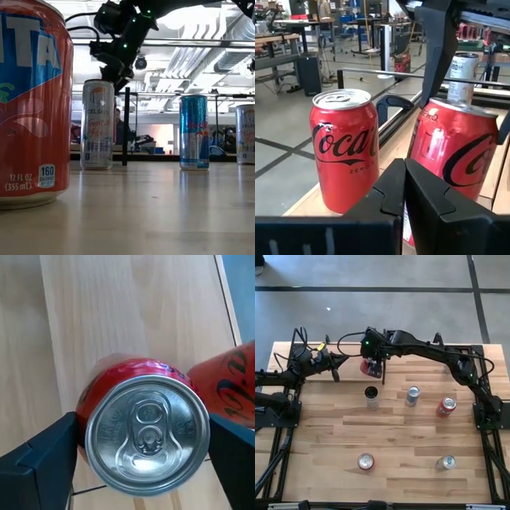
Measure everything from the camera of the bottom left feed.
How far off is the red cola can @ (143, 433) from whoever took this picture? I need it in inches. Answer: 3.7 in
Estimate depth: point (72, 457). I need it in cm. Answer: 8.8 cm
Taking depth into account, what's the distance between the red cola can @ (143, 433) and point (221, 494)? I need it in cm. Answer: 24.5 cm
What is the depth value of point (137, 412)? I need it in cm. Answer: 9.2 cm
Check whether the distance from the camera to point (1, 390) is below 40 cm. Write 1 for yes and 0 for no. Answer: 1
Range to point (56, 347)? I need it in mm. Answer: 219 mm
